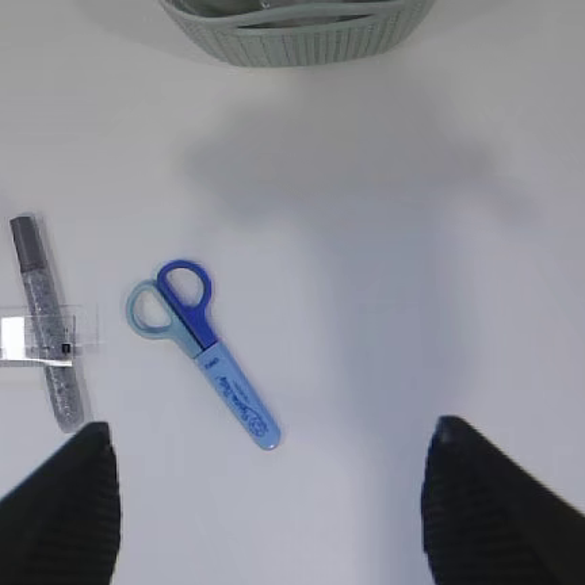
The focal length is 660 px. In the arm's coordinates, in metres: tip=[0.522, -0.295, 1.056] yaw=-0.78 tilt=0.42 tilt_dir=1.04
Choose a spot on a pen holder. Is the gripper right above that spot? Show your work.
Pen holder: pixel (314, 33)
Going straight down, the gripper lands at: (309, 333)
Gap right in the image ≈ 0.006 m
Gap up in the image ≈ 0.151 m
Image right, in the arm's axes = (cos(yaw), sin(yaw)) = (cos(-0.78), sin(-0.78)) = (0.711, -0.703)
Image up, in the arm's axes = (-sin(yaw), cos(yaw)) = (0.703, 0.711)
Move = gap right × image right + gap up × image up = 0.006 × (0.711, -0.703) + 0.151 × (0.703, 0.711) = (0.110, 0.103) m
Target = tip + move = (0.522, -0.295) + (0.110, 0.103) = (0.632, -0.192) m
Distance to move = √(0.110² + 0.103²) = 0.151 m
Lined up (within 0.02 m)? 0.151 ≥ 0.02, so no
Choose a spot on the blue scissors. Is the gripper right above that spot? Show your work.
Blue scissors: pixel (187, 328)
Going straight down, the gripper lands at: (309, 333)
Gap right in the image ≈ -0.071 m
Gap up in the image ≈ 0.003 m
Image right, in the arm's axes = (cos(yaw), sin(yaw)) = (cos(-0.78), sin(-0.78)) = (0.711, -0.703)
Image up, in the arm's axes = (-sin(yaw), cos(yaw)) = (0.703, 0.711)
Move = gap right × image right + gap up × image up = -0.071 × (0.711, -0.703) + 0.003 × (0.703, 0.711) = (-0.048, 0.052) m
Target = tip + move = (0.522, -0.295) + (-0.048, 0.052) = (0.474, -0.243) m
Distance to move = √((-0.048)² + 0.052²) = 0.071 m
Lined up (within 0.02 m)? 0.071 ≥ 0.02, so no
